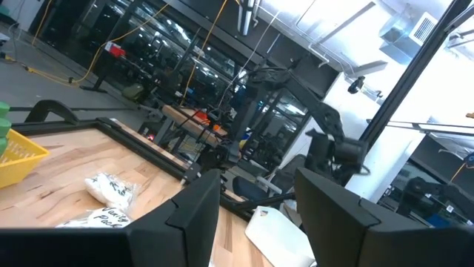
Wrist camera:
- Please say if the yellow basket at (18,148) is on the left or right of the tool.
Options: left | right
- left
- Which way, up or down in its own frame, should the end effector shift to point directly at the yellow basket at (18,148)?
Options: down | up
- down
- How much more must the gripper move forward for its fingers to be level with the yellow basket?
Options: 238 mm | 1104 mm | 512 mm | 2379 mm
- 238 mm
